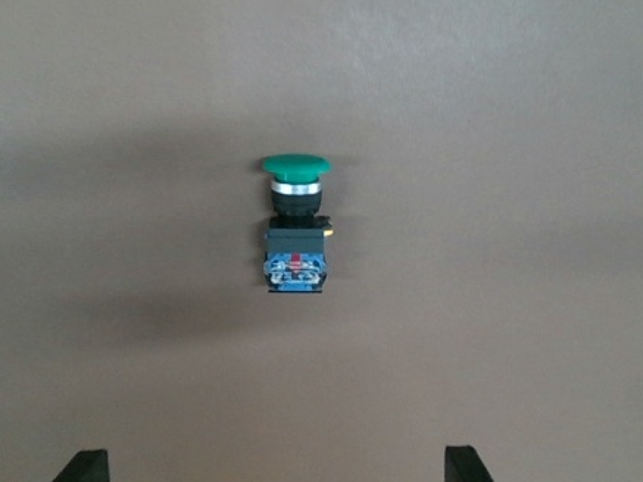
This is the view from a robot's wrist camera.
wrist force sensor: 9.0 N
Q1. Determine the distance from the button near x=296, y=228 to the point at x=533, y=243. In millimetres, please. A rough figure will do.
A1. 154 millimeters

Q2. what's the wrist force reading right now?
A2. 9.0 N

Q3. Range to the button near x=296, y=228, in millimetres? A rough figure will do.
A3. 325 millimeters

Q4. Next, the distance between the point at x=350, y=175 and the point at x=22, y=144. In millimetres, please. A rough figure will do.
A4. 195 millimeters

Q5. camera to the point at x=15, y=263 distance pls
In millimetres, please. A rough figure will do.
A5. 350 millimeters

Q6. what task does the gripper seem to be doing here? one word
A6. Grasping

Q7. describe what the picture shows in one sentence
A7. A push button with a green mushroom-shaped cap and a blue contact block lies on a plain grayish-brown surface, with two dark gripper fingertips at the bottom edge.

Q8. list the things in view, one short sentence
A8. A green-capped push button, two dark gripper fingertips and a plain grayish-brown surface.

